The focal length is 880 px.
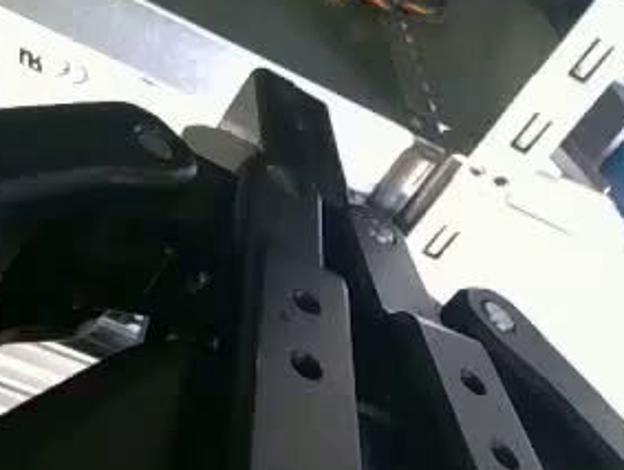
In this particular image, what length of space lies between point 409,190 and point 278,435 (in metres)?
0.168

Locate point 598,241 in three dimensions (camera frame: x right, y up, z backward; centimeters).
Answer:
(14.5, -0.2, -45.5)

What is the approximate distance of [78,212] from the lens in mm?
99

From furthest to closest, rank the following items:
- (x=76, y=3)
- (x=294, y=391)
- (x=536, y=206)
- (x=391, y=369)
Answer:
(x=536, y=206), (x=76, y=3), (x=391, y=369), (x=294, y=391)

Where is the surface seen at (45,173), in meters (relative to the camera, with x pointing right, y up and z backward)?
(-0.029, 0.007, -0.093)

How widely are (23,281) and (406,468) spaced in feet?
0.153

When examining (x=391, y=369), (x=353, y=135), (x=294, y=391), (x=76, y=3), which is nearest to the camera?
(x=294, y=391)

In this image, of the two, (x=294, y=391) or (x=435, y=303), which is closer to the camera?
(x=294, y=391)

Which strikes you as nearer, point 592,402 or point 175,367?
point 175,367

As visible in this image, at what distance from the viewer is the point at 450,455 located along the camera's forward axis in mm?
84

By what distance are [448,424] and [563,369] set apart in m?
0.032

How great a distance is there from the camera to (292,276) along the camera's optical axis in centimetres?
9.5

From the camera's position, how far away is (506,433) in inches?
3.52

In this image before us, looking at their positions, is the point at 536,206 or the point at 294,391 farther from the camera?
the point at 536,206

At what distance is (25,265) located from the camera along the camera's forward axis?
0.321ft

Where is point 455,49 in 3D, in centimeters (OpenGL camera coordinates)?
(4.4, 5.7, -26.7)

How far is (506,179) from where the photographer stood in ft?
0.726

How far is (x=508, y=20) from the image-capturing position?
0.240 meters

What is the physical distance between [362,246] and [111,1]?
11.6 centimetres

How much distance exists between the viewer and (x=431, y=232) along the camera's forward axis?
0.754ft

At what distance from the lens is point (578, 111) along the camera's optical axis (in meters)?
0.210

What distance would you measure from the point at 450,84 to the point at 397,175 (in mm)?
38

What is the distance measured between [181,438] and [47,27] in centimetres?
15.4
